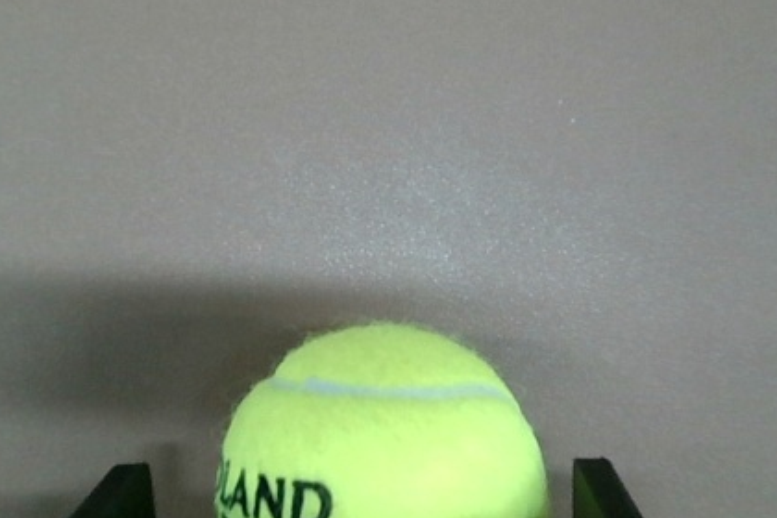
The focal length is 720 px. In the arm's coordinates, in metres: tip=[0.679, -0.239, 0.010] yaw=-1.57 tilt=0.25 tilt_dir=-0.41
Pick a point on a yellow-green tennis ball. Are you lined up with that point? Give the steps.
Yellow-green tennis ball: at (382, 496)
Spot straight below the gripper: (366, 492)
Offset right in the picture ≈ 0.001 m
Offset up in the picture ≈ 0.010 m
Picture right, in the arm's axes = (cos(yaw), sin(yaw)) = (cos(-1.57), sin(-1.57)) = (0.001, -1.000)
Picture up, in the arm's axes = (-sin(yaw), cos(yaw)) = (1.000, 0.001)
Move = offset right · picture right + offset up · picture up = 0.001 · (0.001, -1.000) + 0.010 · (1.000, 0.001) = (0.010, -0.001) m
Target = tip + move = (0.679, -0.239) + (0.010, -0.001) = (0.689, -0.240) m
Distance to move = √(0.010² + (-0.001)²) = 0.010 m
Lined up (within 0.02 m)? 0.010 < 0.02, so yes
